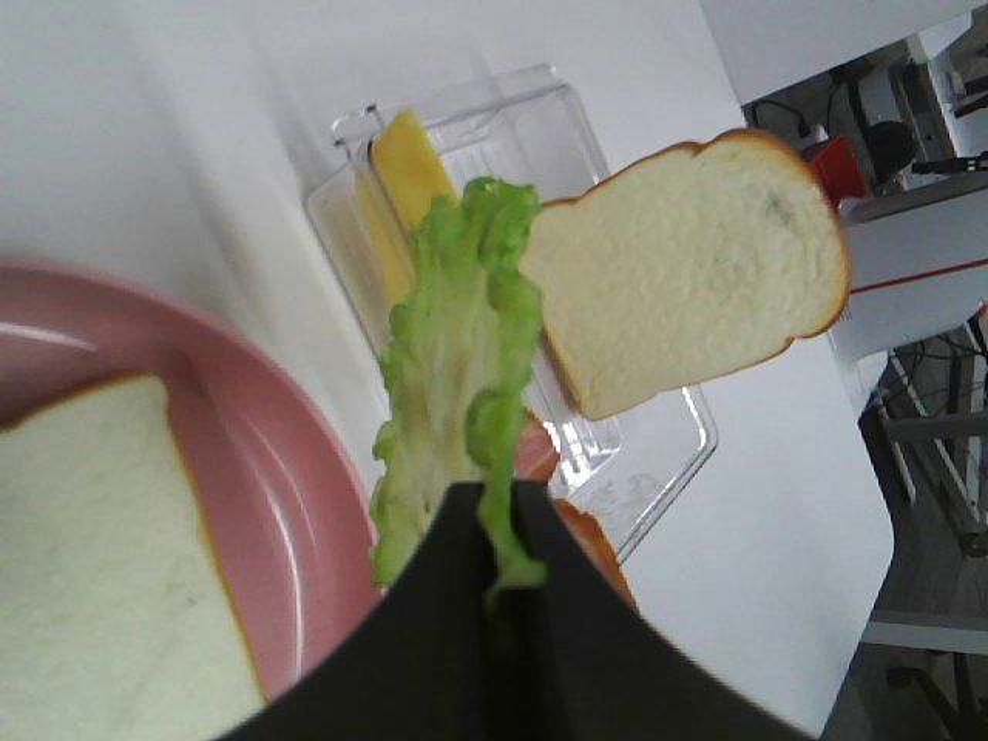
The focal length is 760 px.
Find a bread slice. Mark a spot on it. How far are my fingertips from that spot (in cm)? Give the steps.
Where the fingertips would meet: pixel (489, 536), depth ~ 12.1 cm
Bread slice: pixel (704, 258), depth ~ 32.0 cm
Ahead = object depth - fingertip depth = 32.0 - 12.1 = 19.9 cm
Right of the fingertips ~ 9.0 cm
Down from the fingertips ~ -6.4 cm
Straight-line distance = sqrt(ahead**2 + right**2 + down**2) = sqrt(19.9**2 + 9.0**2 + (-6.4)**2) = 22.8 cm
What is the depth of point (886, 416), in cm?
266.5
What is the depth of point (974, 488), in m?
2.816
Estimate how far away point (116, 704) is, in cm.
18.7
